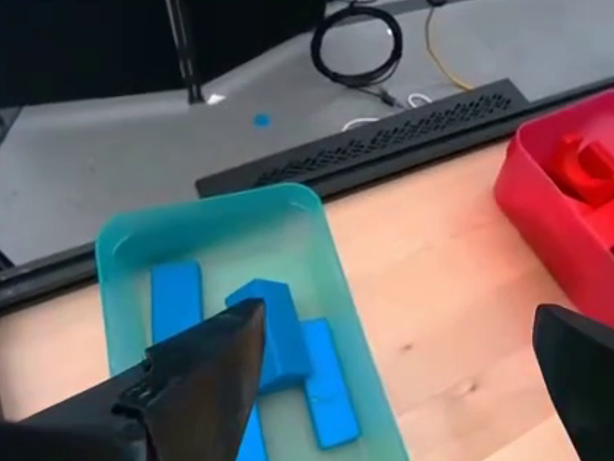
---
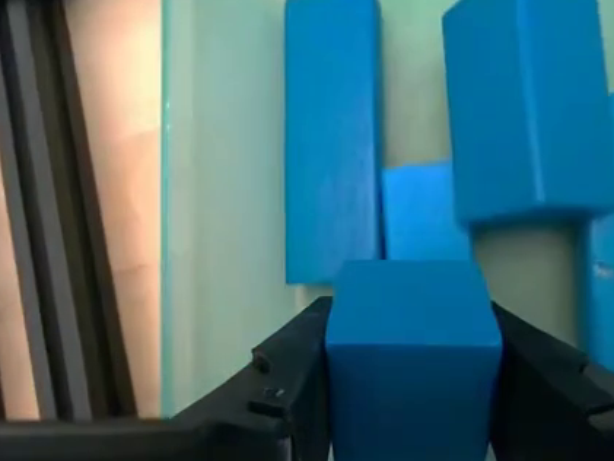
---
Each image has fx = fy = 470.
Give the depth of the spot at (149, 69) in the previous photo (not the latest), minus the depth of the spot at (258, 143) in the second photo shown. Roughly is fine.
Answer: 125 cm
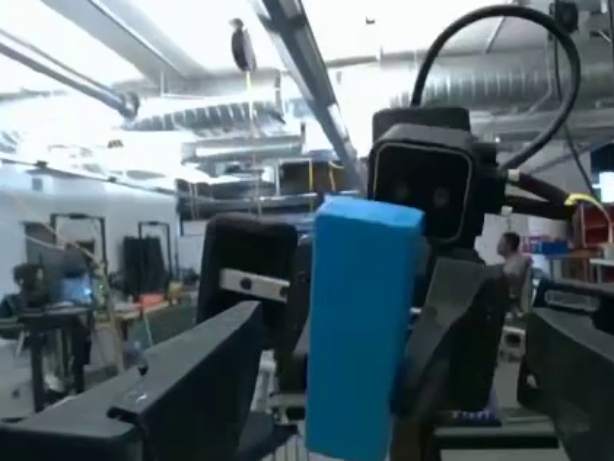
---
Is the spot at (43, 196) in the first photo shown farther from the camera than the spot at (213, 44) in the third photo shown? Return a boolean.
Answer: False
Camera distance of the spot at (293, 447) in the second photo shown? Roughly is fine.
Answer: Around 6 cm
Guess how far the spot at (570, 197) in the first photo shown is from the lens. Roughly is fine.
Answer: Around 36 cm
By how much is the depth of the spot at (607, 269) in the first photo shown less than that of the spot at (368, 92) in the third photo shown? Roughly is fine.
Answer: 398 cm
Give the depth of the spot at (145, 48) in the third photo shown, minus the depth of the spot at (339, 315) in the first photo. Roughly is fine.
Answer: 388 cm
